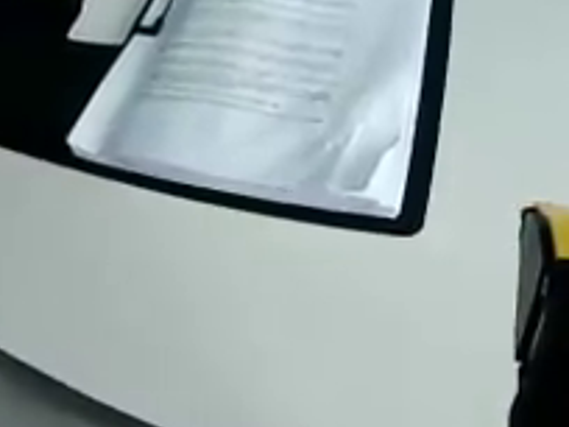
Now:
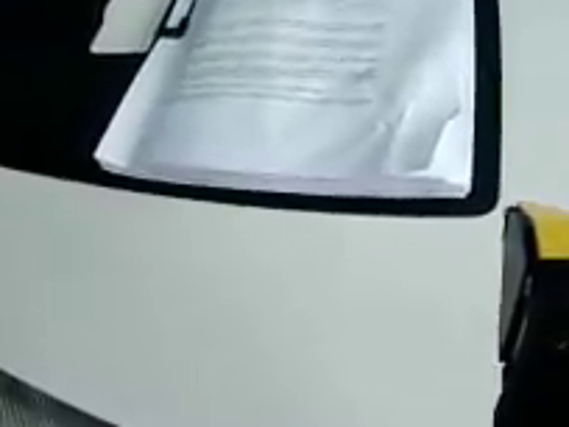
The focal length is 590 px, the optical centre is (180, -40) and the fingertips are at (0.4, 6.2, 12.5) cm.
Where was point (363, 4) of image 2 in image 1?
[327, 28]
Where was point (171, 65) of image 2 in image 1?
[144, 62]
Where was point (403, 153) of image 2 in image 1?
[345, 173]
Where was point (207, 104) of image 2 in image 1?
[174, 106]
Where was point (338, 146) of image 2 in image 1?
[289, 159]
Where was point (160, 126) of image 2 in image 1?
[129, 121]
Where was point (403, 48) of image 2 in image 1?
[357, 75]
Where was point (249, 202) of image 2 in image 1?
[206, 199]
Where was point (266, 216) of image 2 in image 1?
[220, 214]
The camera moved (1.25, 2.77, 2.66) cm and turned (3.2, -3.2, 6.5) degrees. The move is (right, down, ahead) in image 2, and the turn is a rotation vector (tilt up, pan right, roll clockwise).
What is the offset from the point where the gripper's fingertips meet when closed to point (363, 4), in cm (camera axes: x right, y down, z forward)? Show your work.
Match in image 1: (327, 28)
Lens distortion: small
Without the rotation = (327, 28) rotated by (-3.2, 3.2, -6.5) degrees = (373, 44)
Disparity in y = 44 - 4 = 40 px
Pixels from centre = 44 - (-40) = 84 px
Depth = (focal length × move down - pixels from centre × move ahead) / disparity = (590 × 2.77 - 84 × 2.66) / 40 = (1634.3 - 223.44) / 40 = 1410.86 / 40 = 35.3 cm
Right of the camera ≈ 11.4 cm
Down from the camera ≈ 2.7 cm
Offset = (right, down, depth) - fingertips = (11.4, 2.7, 35.3) - (0.4, 6.2, 12.5) = (11.0, -3.5, 22.8) cm
If I closed now, would that point be between the fingertips? no
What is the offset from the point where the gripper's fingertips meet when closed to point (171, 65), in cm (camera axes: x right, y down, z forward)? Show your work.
Match in image 1: (144, 62)
Lens distortion: small
Without the rotation = (144, 62) rotated by (-3.2, 3.2, -6.5) degrees = (190, 98)
Disparity in y = 98 - 65 = 33 px
Pixels from centre = 98 - (-40) = 138 px
Depth = (focal length × move down - pixels from centre × move ahead) / disparity = (590 × 2.77 - 138 × 2.66) / 33 = (1634.3 - 367.08) / 33 = 1267.22 / 33 = 38.4 cm
Right of the camera = (x - centre x) × depth / focal length = (171 - 180) × 38.4 / 590 = -0.6 cm
Down from the camera = (y - centre y) × depth / focal length = (65 - (-40)) × 38.4 / 590 = 6.8 cm
Offset = (right, down, depth) - fingertips = (-0.6, 6.8, 38.4) - (0.4, 6.2, 12.5) = (-1.0, 0.6, 25.9) cm
If I closed now, would that point be between the fingertips? no
